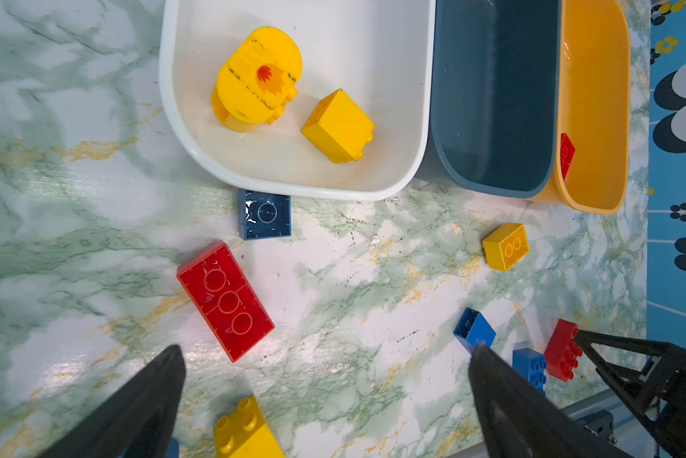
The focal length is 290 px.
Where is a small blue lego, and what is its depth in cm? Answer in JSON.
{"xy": [473, 331], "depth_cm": 29.7}
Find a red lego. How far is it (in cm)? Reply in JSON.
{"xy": [213, 279], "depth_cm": 18.4}
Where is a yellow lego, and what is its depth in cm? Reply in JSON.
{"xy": [250, 451], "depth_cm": 17.9}
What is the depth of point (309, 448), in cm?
23.1
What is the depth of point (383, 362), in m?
0.265
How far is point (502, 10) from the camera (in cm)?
32.8
